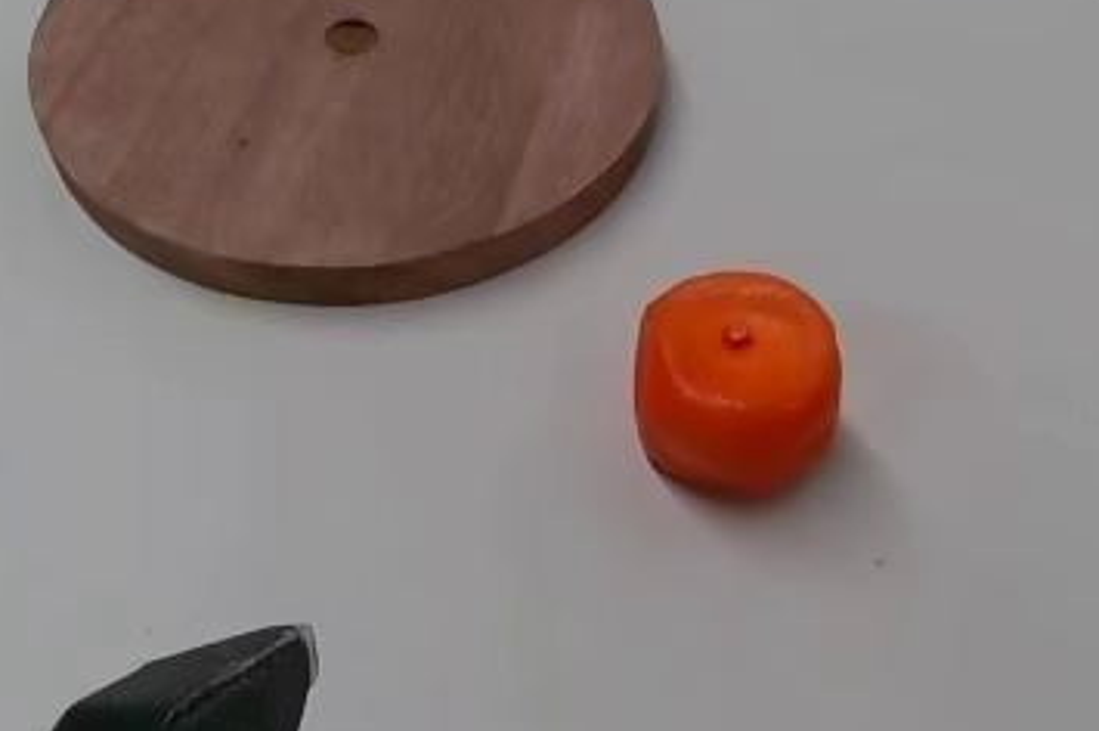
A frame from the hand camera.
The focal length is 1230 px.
Operator: Does the small orange fruit fit in 8cm of space side to side?
[A] Yes
[B] No
Robot: [A] Yes
Operator: Give me the range from the camera to the small orange fruit.
[A] 21cm
[B] 46cm
[C] 10cm
Robot: [A] 21cm
